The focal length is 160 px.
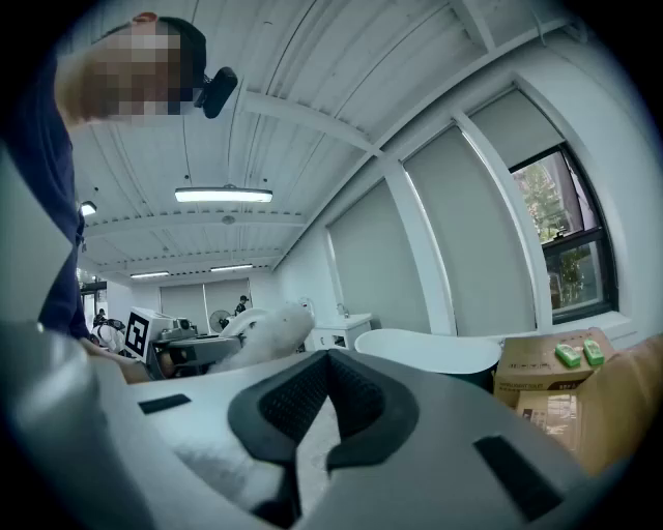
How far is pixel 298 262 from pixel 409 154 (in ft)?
10.611

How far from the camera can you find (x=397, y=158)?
1.611 m

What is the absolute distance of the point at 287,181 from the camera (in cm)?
209.0

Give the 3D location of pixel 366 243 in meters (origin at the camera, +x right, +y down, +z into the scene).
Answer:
(0.506, -0.361, 2.262)

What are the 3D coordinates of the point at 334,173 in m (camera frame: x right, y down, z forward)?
(0.033, -1.425, 2.139)

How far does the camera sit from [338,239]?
2.797 metres

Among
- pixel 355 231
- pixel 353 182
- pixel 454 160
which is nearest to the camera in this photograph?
pixel 454 160

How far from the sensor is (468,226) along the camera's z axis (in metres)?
1.168

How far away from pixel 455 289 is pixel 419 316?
52.0 cm

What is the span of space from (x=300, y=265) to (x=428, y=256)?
299.1 cm

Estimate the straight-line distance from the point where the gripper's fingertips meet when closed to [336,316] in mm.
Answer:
2751

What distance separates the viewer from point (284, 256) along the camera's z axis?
4489 millimetres

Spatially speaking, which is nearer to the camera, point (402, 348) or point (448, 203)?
point (448, 203)

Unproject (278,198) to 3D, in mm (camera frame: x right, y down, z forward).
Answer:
(-892, -1165, 2402)

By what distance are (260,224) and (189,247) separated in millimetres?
2094

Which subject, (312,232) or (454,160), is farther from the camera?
(312,232)

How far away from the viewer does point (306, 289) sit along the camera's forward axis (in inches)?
145.05

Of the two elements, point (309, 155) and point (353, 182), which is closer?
point (309, 155)

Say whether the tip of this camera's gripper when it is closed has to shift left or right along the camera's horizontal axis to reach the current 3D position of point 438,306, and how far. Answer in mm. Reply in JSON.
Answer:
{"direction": "right", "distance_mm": 1044}

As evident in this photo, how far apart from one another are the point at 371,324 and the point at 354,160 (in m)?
2.304

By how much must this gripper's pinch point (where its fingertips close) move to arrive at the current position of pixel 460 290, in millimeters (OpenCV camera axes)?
(1265, 164, 1169)

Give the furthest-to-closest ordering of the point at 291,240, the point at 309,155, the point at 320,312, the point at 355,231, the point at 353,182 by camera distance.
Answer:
the point at 291,240, the point at 320,312, the point at 355,231, the point at 353,182, the point at 309,155

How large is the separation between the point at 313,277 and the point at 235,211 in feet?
6.491

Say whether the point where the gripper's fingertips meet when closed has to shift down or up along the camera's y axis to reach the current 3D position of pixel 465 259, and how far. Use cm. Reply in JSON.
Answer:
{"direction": "up", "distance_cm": 13.8}

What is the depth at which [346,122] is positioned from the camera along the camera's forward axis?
137.5 centimetres

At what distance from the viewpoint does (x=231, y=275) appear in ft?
13.699

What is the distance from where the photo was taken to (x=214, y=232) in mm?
2727
